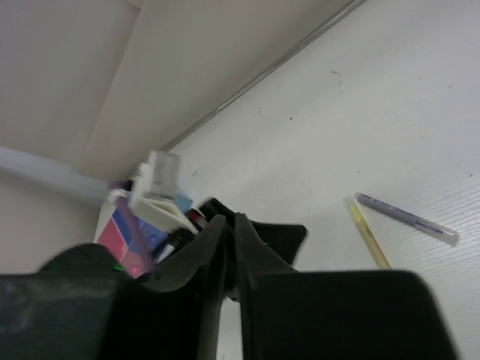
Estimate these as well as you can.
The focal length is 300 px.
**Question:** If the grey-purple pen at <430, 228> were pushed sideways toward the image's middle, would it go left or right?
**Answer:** left

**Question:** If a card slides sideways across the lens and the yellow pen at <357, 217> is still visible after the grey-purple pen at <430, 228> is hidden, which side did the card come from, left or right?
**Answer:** right

